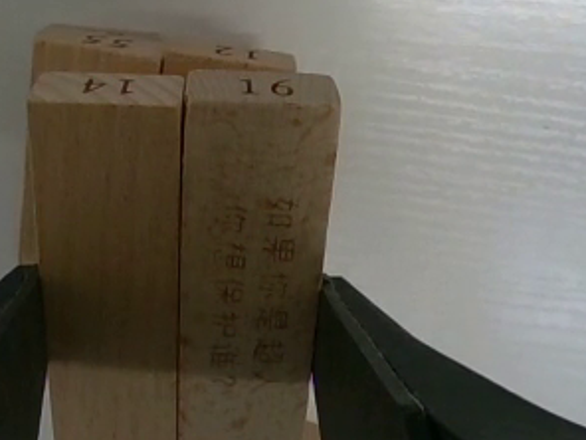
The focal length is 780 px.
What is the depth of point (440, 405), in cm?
8.2
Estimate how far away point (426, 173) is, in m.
0.177
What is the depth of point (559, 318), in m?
0.187
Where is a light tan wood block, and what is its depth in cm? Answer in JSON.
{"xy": [262, 131], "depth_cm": 12.1}
